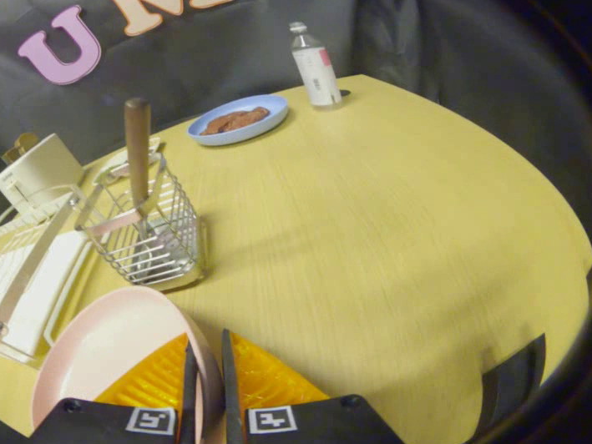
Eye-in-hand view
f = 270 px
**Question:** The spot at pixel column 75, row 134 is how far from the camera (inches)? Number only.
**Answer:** 25.6

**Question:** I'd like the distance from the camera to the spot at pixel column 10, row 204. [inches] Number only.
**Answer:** 24.5

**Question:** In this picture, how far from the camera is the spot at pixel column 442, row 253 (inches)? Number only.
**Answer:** 8.1

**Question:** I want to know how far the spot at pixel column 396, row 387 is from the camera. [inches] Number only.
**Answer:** 5.3

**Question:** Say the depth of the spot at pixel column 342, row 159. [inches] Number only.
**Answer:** 12.9

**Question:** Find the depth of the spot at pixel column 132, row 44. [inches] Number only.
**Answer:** 20.3

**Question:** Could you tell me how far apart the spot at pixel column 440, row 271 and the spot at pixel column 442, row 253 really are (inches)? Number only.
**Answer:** 0.8

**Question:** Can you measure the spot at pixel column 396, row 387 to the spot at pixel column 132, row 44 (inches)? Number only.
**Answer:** 37.0

